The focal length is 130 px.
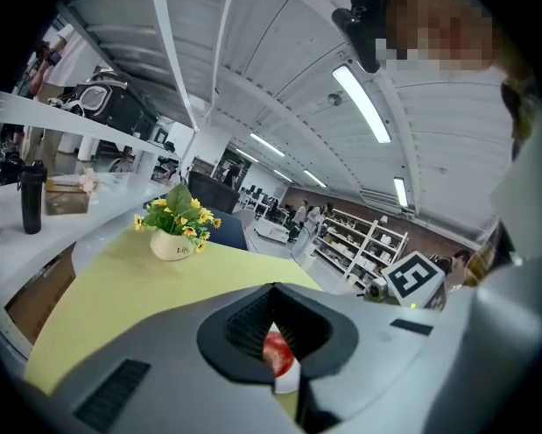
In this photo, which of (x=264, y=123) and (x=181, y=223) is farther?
(x=264, y=123)

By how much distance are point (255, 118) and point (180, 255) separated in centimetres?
395.4

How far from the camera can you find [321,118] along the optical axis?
2.129 metres

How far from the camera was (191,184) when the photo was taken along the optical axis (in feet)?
3.353

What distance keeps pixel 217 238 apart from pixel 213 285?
45.4cm

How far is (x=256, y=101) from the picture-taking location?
2.353 metres

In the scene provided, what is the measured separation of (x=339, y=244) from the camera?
4161 millimetres

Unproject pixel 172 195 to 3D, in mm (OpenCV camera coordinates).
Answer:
(-233, -52, 267)

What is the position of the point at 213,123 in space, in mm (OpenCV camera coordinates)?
(-2113, -3470, 4055)

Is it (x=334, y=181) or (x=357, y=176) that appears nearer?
(x=357, y=176)

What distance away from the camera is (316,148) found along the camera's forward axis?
10.523ft

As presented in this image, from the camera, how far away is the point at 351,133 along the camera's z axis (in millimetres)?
2074

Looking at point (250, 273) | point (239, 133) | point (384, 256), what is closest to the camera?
point (250, 273)

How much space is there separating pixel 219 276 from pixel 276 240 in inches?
139.05

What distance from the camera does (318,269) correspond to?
3.199 metres

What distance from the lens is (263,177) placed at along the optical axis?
4.583 metres

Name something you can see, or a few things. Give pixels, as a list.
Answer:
- apple (276, 351)

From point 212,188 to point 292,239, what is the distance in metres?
3.411
